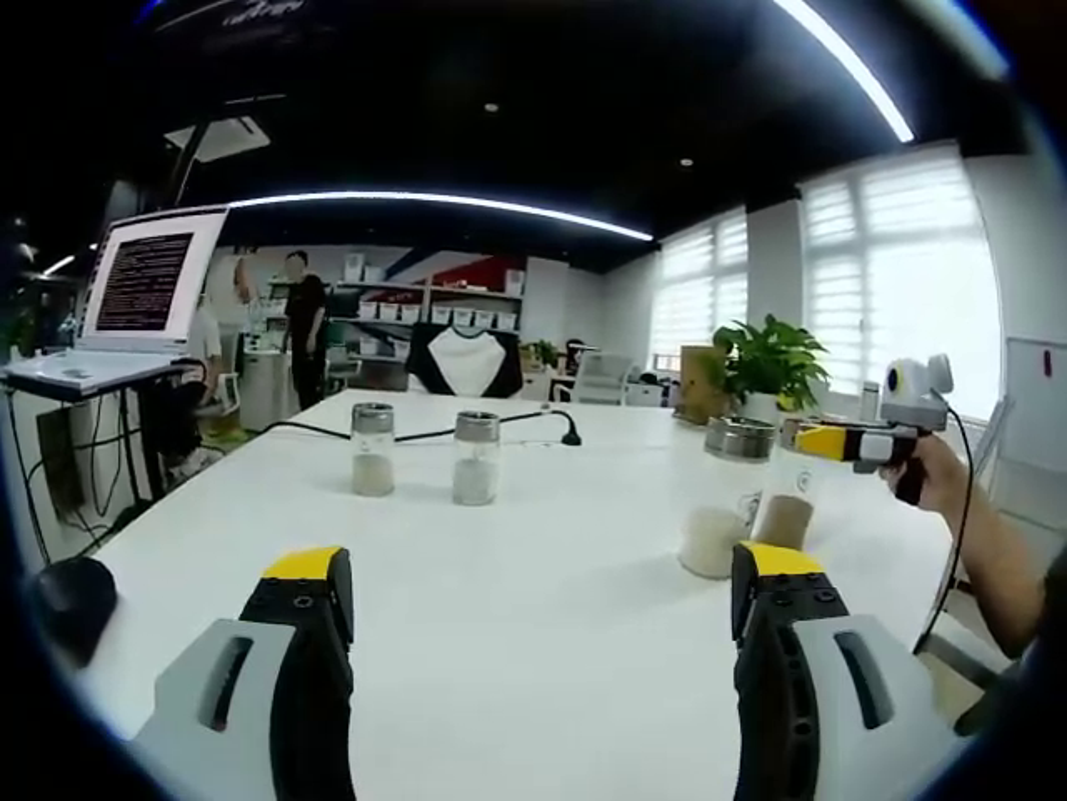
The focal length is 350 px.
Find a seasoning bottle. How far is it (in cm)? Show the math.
Pixel: (475, 471)
Edges: (455, 458), (499, 458)
Size in the image = 499 − 455 = 44 px
Physical size ≈ 4.2 cm
Distance = focal length × physical size / size in the image = 350 × 4.2 / 44 = 33.4 cm
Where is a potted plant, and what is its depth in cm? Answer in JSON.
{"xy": [769, 371], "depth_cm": 80.5}
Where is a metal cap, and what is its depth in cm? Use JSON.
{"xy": [736, 438], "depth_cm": 21.3}
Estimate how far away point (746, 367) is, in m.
0.87
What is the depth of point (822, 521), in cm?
30.8
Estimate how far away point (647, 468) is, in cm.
51.6
